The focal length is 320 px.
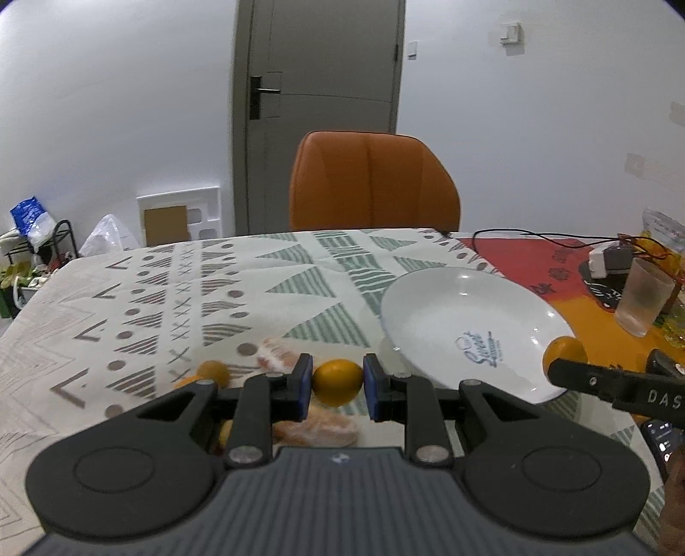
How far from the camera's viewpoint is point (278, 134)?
1.470 m

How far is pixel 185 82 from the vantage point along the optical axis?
1.185 m

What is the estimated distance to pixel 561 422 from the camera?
0.061 metres

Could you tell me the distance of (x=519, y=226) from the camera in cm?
94.6

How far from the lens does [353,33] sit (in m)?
1.283

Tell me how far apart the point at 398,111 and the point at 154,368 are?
5.776 ft

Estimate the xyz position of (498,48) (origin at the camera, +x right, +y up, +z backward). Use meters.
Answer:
(0.574, 0.858, -0.800)

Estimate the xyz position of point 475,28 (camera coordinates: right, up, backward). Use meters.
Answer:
(0.538, 1.020, -0.862)

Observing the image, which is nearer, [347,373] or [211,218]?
[347,373]

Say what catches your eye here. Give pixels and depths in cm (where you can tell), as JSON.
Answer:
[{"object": "white plate", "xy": [433, 308], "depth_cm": 33.1}, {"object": "small yellow-orange citrus fruit", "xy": [338, 380], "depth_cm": 12.9}, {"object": "orange chair", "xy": [373, 180], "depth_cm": 79.2}, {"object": "phone", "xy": [662, 441]}, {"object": "frosted cup", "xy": [642, 300]}, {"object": "white adapter", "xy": [608, 261], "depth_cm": 44.5}]

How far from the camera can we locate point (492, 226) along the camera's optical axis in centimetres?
107.4

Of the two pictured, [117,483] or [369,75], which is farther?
[369,75]

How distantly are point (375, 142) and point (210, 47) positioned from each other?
43.90 inches

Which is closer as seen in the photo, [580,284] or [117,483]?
[117,483]

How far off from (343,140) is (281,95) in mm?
910

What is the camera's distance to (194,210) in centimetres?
150.7

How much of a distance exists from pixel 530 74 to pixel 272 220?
55.79 inches

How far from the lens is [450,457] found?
0.058 m
